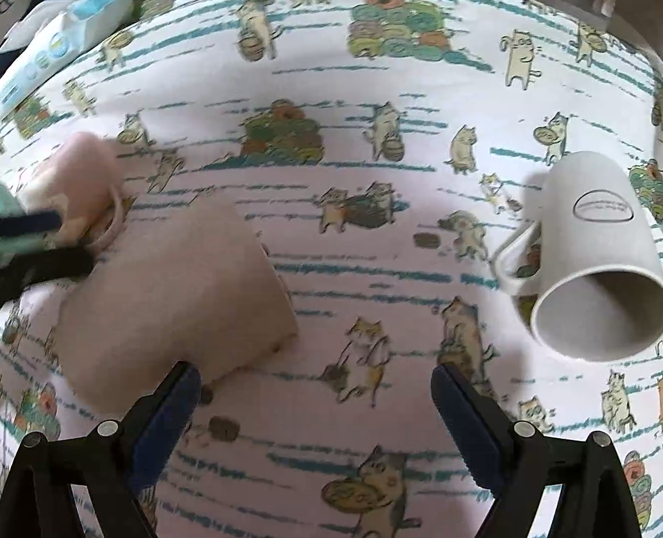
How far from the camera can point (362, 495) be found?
0.108m

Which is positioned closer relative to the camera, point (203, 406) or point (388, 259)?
point (203, 406)

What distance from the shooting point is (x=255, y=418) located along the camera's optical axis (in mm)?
133

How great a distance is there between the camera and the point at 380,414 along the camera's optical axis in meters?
0.130

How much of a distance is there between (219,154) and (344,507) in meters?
0.281

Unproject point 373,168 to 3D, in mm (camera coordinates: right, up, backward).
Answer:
(33, 79, -232)

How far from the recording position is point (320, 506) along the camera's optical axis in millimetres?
106

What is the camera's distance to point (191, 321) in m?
0.111

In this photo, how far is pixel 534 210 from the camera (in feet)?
0.661

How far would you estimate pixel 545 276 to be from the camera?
127mm

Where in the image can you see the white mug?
(603, 260)

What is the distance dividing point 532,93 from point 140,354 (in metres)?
0.311

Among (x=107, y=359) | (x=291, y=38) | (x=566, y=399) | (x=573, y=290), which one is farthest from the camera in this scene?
(x=291, y=38)

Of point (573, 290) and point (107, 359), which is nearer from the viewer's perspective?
point (107, 359)

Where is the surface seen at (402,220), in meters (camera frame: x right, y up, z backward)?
(0.047, 0.032, -0.199)

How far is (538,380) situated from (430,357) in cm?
6.6

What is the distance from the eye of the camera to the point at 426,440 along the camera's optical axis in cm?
12.1

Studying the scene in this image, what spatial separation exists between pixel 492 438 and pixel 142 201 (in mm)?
300
